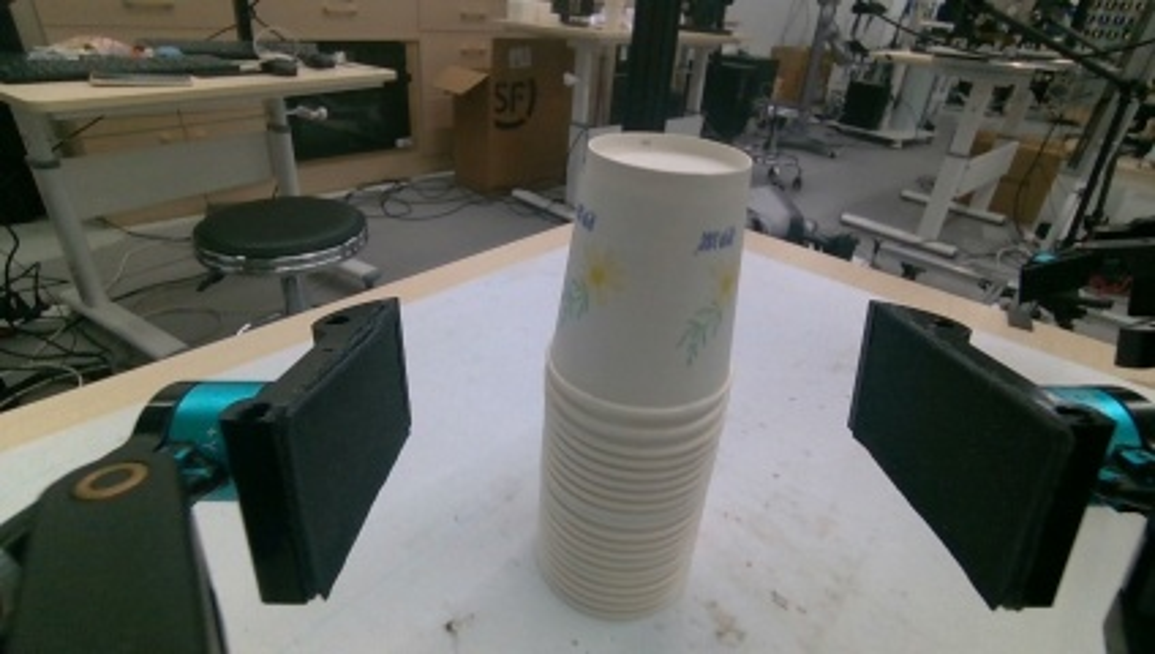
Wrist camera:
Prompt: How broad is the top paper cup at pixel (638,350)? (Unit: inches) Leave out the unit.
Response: 2.2

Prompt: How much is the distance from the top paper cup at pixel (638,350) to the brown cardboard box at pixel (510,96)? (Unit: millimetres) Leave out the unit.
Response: 2518

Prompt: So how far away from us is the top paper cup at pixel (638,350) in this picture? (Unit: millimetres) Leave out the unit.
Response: 193

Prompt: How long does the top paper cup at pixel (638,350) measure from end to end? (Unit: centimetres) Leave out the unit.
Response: 9.1

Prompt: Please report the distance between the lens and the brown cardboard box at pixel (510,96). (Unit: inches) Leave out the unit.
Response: 98.2

